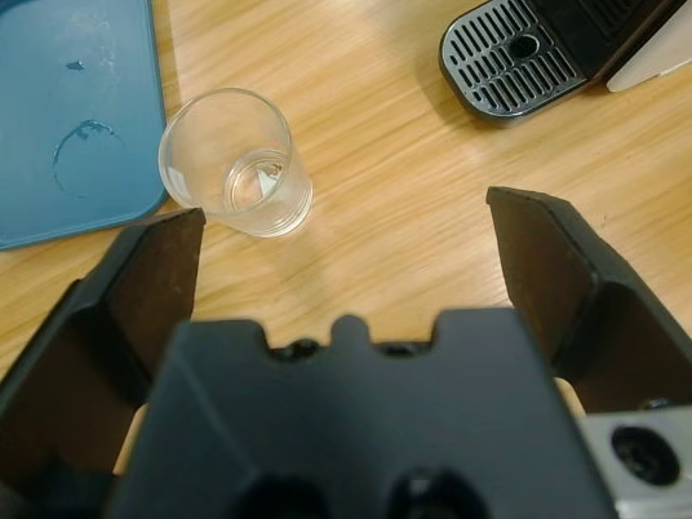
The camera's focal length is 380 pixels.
Prompt: Do you know how wide the drip tray @ (505, 62) is?
Response: 7.7 centimeters

Prompt: Which one is closer to the lens, the blue tray @ (62, 122) or the drip tray @ (505, 62), in this image?
Response: the drip tray

